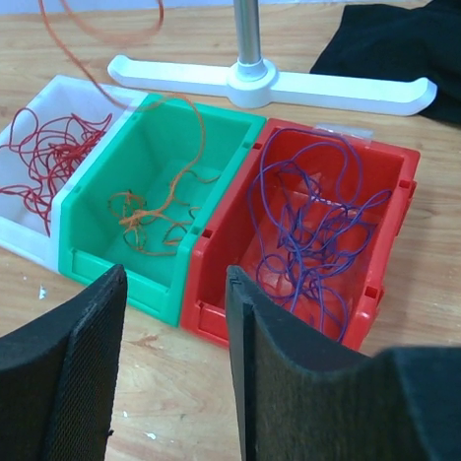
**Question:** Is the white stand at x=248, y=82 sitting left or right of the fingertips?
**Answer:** Right

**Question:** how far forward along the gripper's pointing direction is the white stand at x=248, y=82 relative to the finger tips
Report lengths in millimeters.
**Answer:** Approx. 335 mm

